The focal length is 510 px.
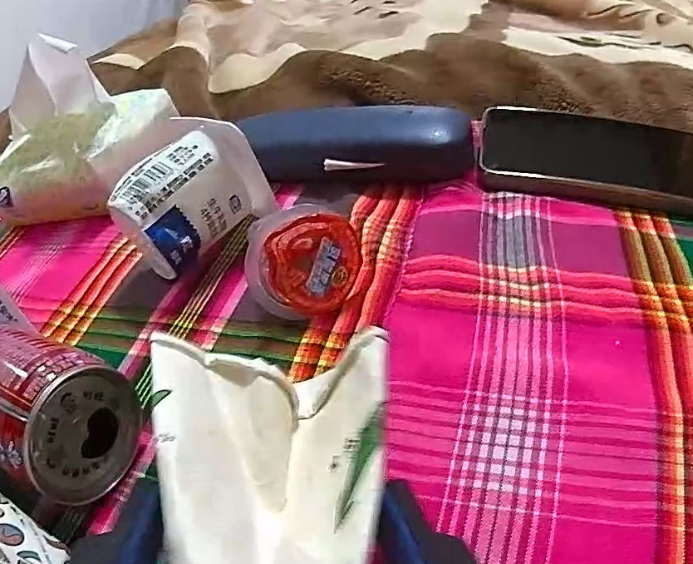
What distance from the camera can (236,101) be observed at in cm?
52.3

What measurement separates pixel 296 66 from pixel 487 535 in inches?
19.41

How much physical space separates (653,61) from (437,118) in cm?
36.0

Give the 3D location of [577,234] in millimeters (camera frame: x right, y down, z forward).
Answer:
(101, -24, 207)

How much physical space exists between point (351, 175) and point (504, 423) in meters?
0.153

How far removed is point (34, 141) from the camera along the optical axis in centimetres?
30.0

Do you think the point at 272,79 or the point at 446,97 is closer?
the point at 446,97

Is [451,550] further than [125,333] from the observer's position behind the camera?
No

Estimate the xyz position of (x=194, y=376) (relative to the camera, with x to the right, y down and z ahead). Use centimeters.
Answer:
(-4.0, 2.4, 12.9)

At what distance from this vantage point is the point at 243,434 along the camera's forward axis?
120mm

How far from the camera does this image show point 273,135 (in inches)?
10.93

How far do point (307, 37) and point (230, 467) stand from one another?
2.456ft

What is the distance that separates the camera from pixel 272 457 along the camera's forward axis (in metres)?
0.117

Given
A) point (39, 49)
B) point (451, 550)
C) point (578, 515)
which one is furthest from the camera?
point (39, 49)

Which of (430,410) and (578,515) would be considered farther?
(430,410)

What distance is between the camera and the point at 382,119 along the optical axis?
0.262m

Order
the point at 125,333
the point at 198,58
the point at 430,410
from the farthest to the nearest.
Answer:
1. the point at 198,58
2. the point at 125,333
3. the point at 430,410

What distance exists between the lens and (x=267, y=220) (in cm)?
19.5

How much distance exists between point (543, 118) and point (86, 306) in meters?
0.269

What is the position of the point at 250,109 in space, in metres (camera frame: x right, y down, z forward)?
(-0.091, -0.178, 0.495)

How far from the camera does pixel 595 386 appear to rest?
15.1cm

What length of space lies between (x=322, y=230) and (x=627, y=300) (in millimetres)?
120

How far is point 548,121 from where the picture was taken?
0.874 ft
